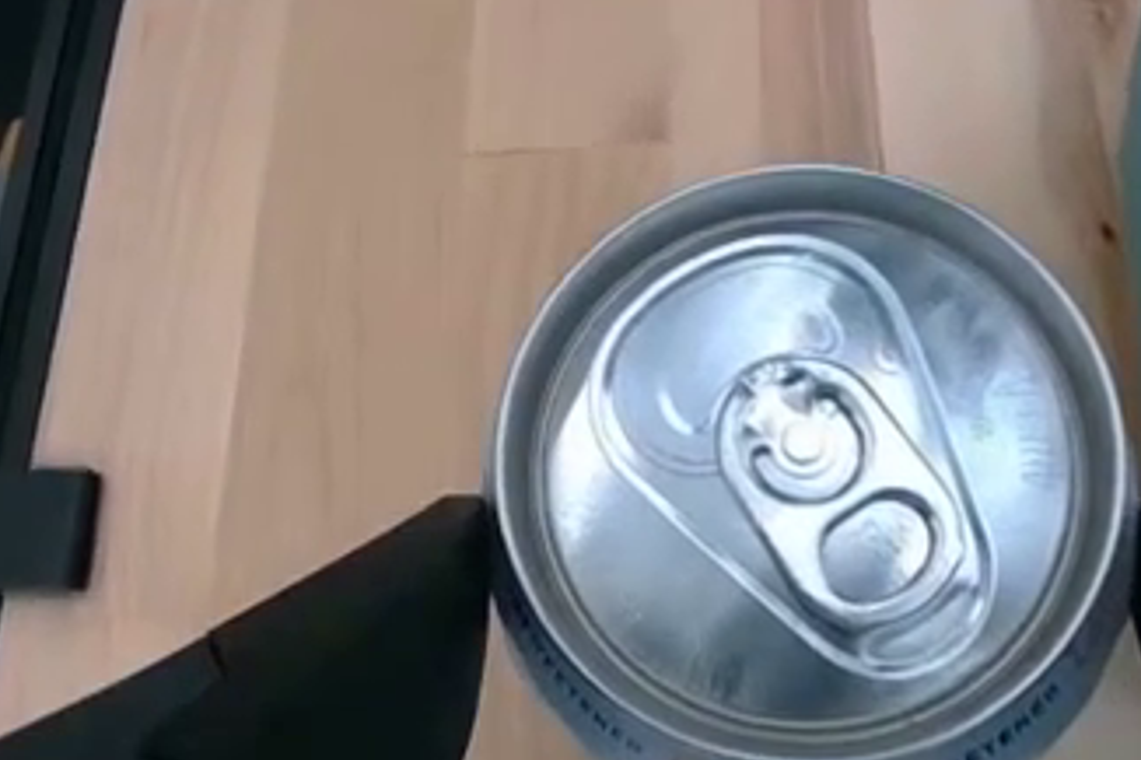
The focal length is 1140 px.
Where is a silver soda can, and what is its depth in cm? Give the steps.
Position in the image: (810, 488)
Opposite edges: (498, 506), (1132, 506)
Size in the image = 1132 − 498 = 634 px
Real size ≈ 5.6 cm
Depth = focal length × real size ÷ size in the image = 1140 × 5.6 ÷ 634 = 10.1 cm
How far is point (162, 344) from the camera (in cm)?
24.6
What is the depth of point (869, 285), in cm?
10.5
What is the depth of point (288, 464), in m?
0.233
